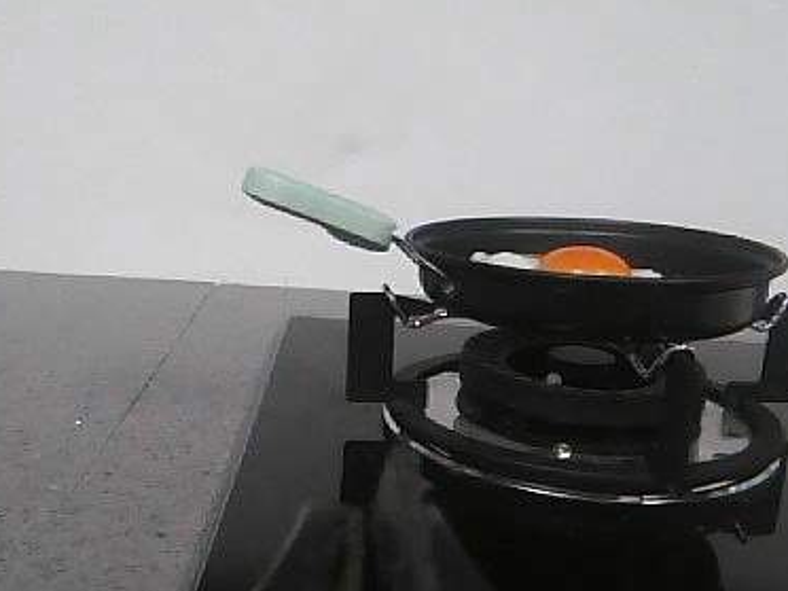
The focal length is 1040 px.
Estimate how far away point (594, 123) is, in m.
0.70
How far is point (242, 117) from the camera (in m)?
0.70
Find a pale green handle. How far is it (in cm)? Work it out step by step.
Location: (363, 227)
Opposite edges: (243, 179), (393, 239)
Size in pixels = √((393 − 243)² + (239 − 179)²) = 162 px
Physical size ≈ 6.3 cm
Distance from the camera = focal length × physical size / size in pixels = 1040 × 6.3 / 162 = 40.4 cm
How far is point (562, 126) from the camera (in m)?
0.70
